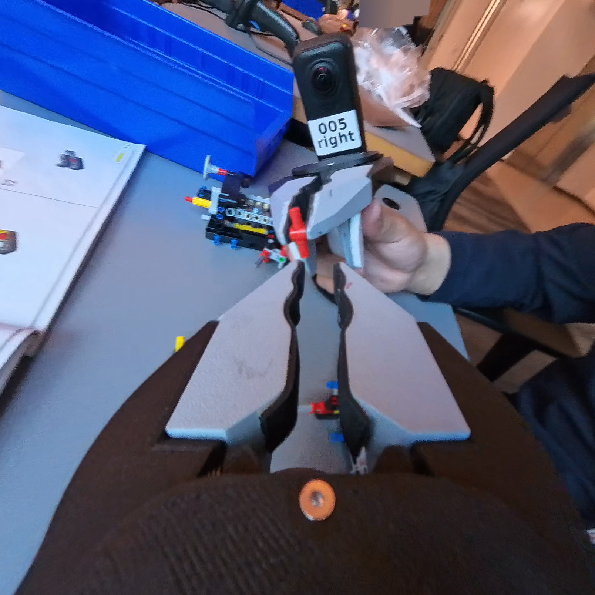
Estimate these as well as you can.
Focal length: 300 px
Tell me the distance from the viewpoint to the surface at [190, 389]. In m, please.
Approx. 0.076 m
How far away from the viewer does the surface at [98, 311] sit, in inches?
Approx. 8.3 in
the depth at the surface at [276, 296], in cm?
Approx. 10.7 cm
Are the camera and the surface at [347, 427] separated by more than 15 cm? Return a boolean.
False
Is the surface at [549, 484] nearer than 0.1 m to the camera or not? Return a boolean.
True
